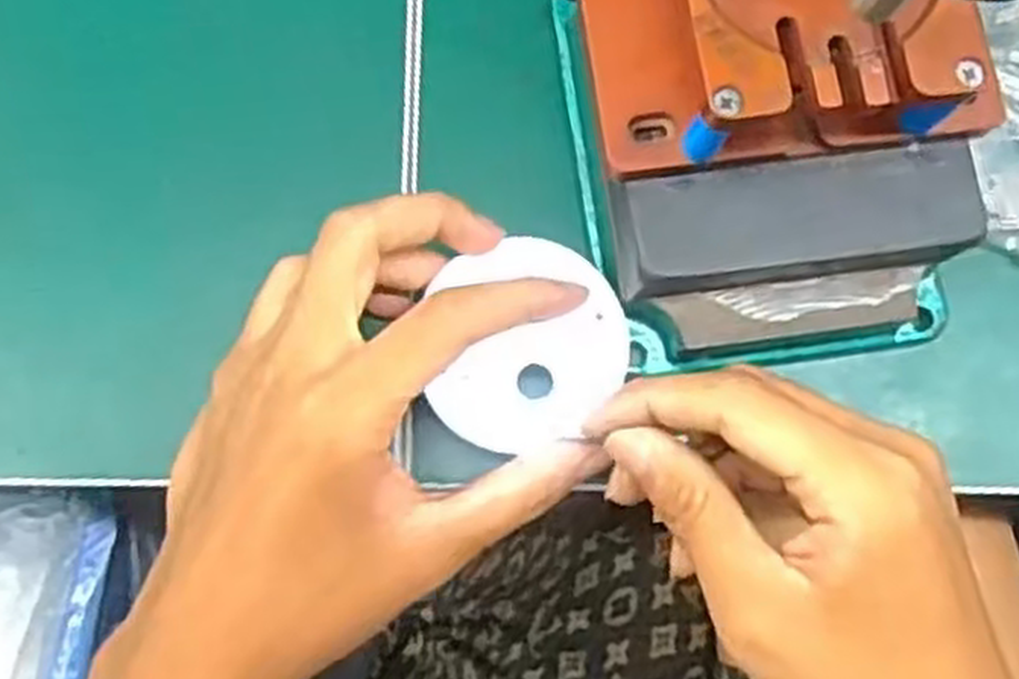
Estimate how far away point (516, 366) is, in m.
0.320
